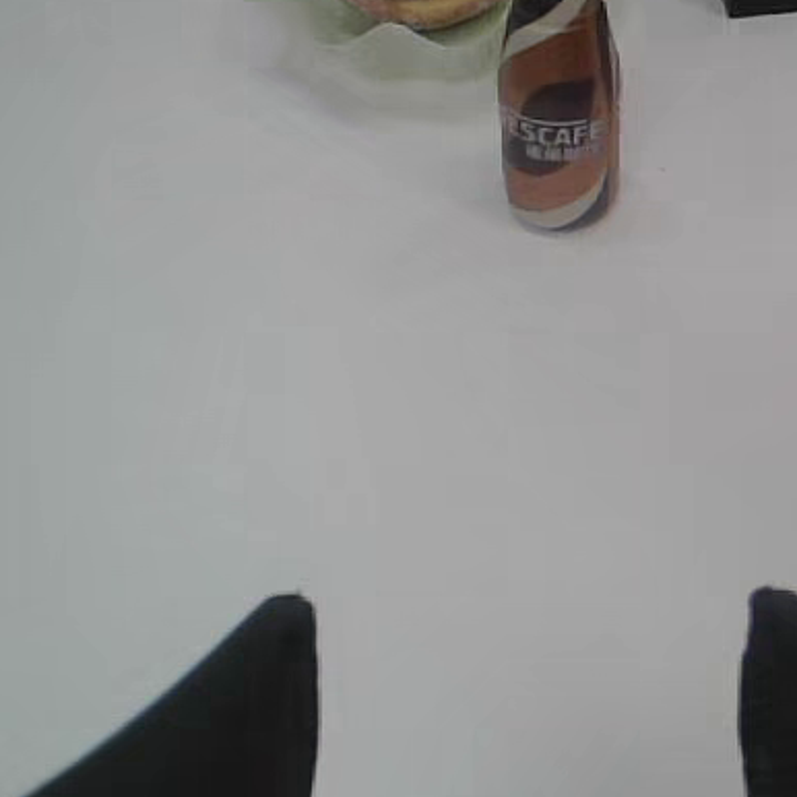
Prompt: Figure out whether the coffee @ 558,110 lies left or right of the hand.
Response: right

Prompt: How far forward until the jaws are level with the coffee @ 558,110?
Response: roughly 366 mm

